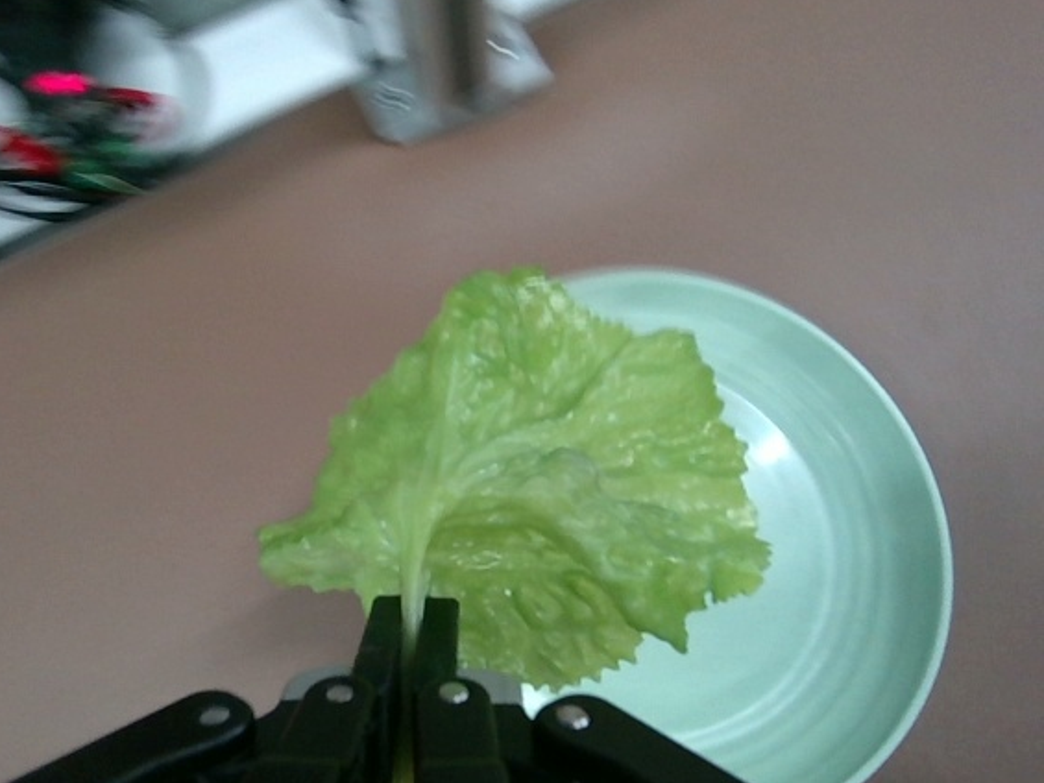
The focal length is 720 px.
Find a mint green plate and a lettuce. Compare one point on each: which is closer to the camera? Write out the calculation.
Mint green plate: at (804, 678), depth ~ 25.2 cm
Lettuce: at (540, 466), depth ~ 17.6 cm
Compare the depths: 17.6 < 25.2
Answer: lettuce
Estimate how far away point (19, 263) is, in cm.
33.7
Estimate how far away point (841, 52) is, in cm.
33.5
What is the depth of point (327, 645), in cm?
27.7
